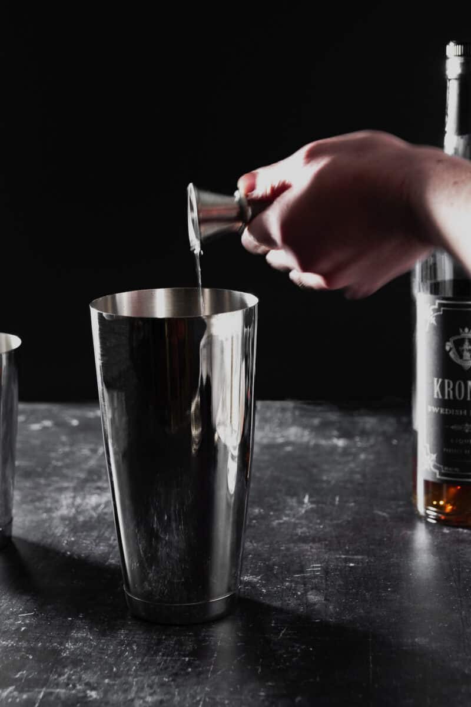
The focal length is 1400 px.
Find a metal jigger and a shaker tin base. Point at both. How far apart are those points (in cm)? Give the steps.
Metal jigger: at (216, 215), depth ≈ 77.5 cm
Shaker tin base: at (182, 610), depth ≈ 77.5 cm
Offset in the image plane ≈ 21.8 cm
Depth offset = 77.5 − 77.5 = 0.0 cm
Straight-line distance = √(offset in the image plane² + depth offset²) = √(21.8² + 0.0²) = 21.8 cm
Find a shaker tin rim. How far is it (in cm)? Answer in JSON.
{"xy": [110, 314], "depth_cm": 74.3}
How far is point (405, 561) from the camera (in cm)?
85.5
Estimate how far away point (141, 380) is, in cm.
74.3
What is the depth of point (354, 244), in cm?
77.2
